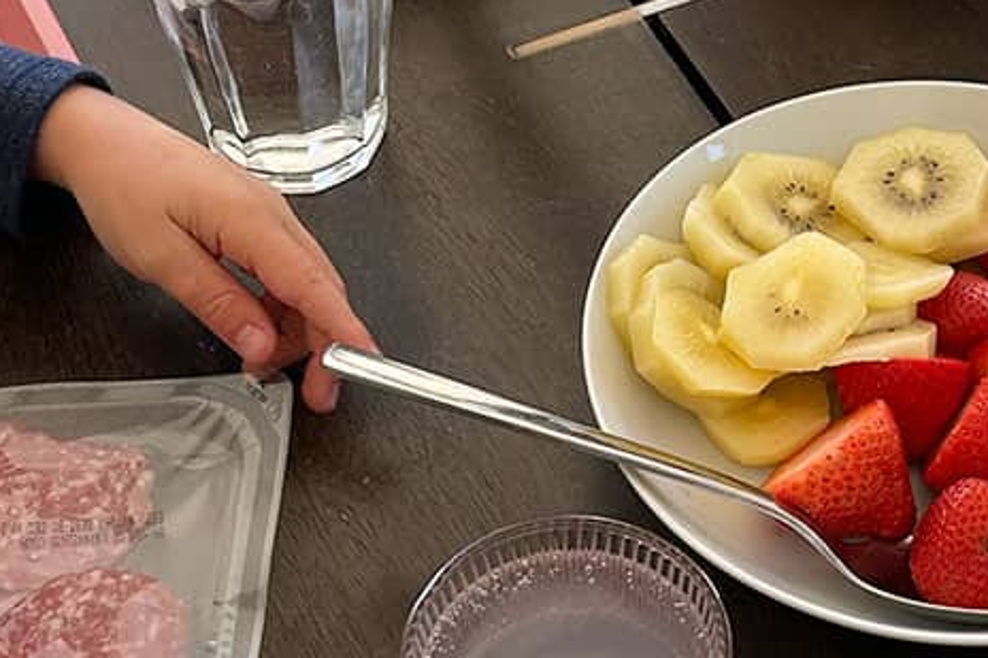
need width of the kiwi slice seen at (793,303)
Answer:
about 45 mm
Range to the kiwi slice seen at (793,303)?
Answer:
about 798 mm
